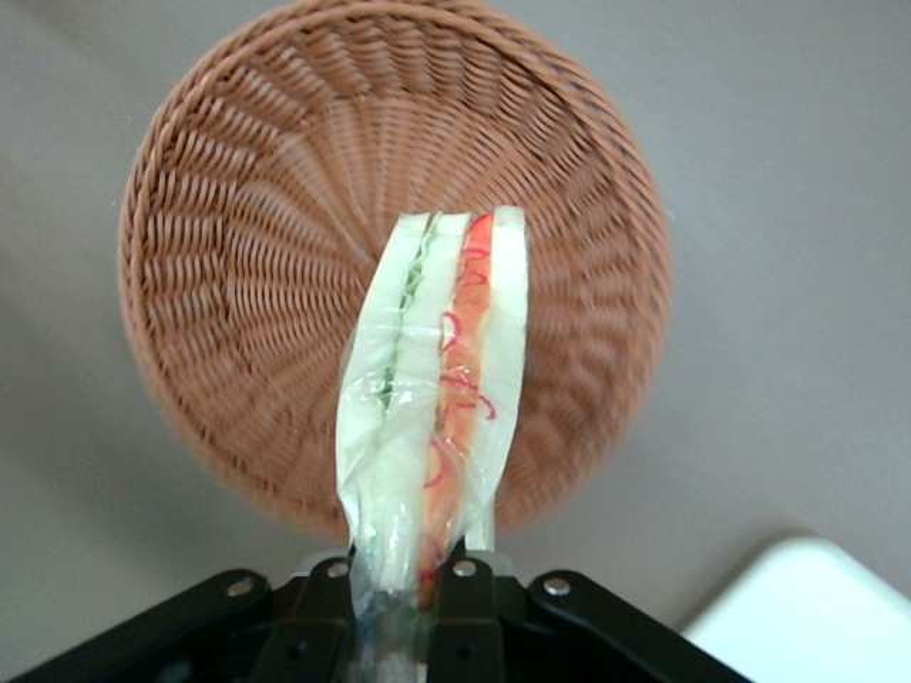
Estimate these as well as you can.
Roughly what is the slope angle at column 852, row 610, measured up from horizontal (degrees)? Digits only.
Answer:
1
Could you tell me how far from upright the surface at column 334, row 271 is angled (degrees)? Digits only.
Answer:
89
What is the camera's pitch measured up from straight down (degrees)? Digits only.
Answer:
12
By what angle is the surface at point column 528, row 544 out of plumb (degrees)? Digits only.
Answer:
90
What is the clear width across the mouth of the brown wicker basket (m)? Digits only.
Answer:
0.27
